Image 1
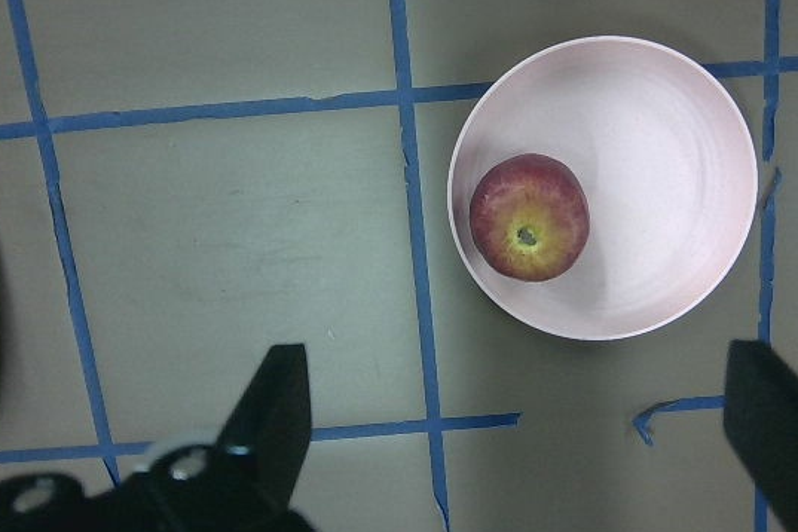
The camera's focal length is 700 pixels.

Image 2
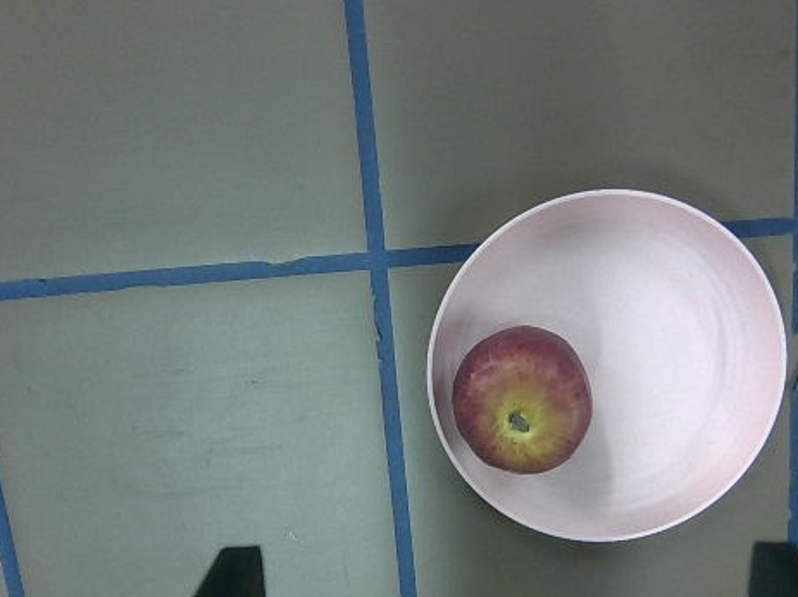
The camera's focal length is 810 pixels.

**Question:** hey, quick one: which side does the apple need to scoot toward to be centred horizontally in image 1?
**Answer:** left

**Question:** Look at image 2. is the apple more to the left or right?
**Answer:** right

